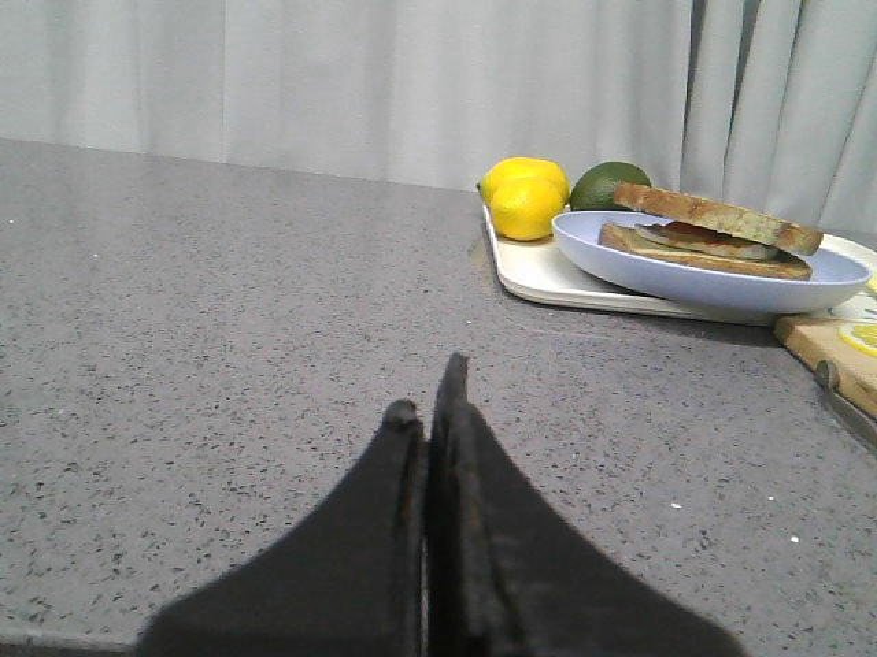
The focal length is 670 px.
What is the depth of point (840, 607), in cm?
22.7
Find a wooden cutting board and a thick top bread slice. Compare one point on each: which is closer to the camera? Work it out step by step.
Wooden cutting board: at (811, 338), depth ≈ 40.7 cm
Thick top bread slice: at (732, 219), depth ≈ 47.0 cm
Comparison: 40.7 < 47.0
Answer: wooden cutting board
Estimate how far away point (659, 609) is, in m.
0.06
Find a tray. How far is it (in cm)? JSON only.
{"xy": [535, 270], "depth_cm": 51.9}
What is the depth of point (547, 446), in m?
0.30
